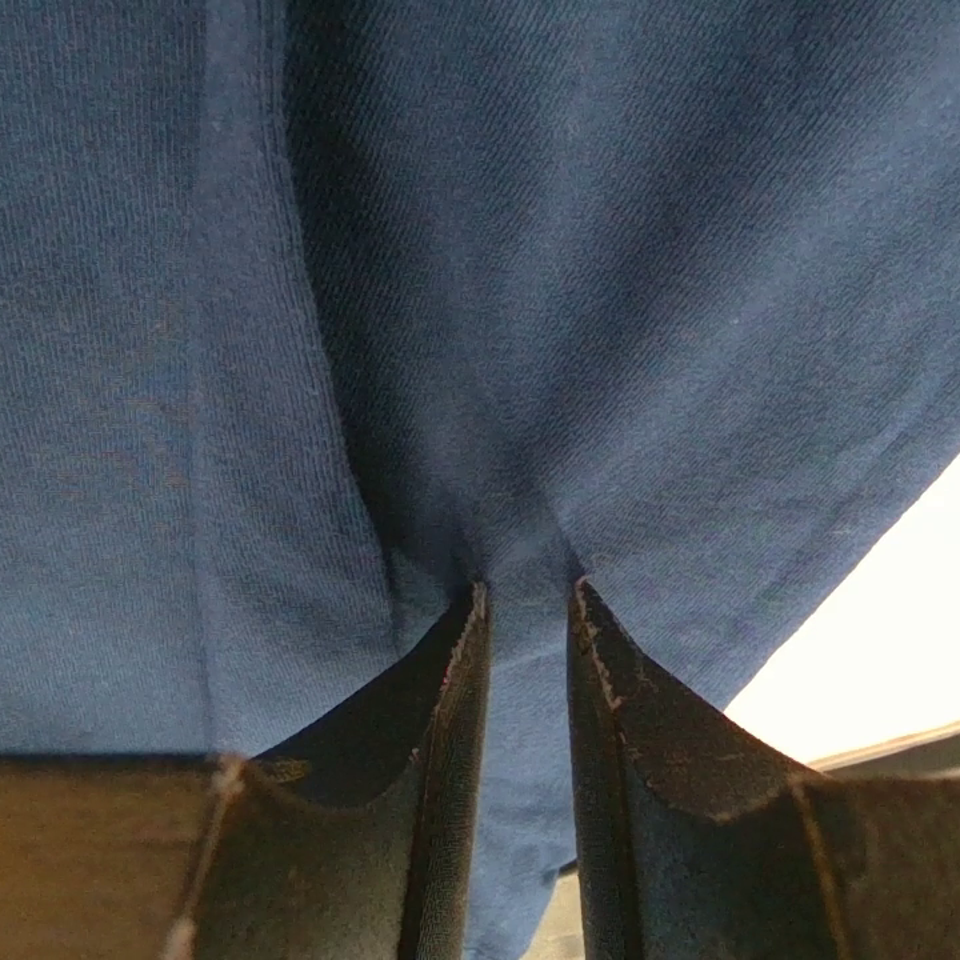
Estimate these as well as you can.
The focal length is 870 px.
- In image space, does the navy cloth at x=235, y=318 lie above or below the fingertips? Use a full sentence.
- The navy cloth at x=235, y=318 appears above the fingertips in the camera image.
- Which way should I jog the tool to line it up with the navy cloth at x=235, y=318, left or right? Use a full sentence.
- Horizontally, the navy cloth is offset from the gripper to the left.
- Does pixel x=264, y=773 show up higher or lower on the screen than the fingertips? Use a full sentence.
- Pixel x=264, y=773 is lower in the image.
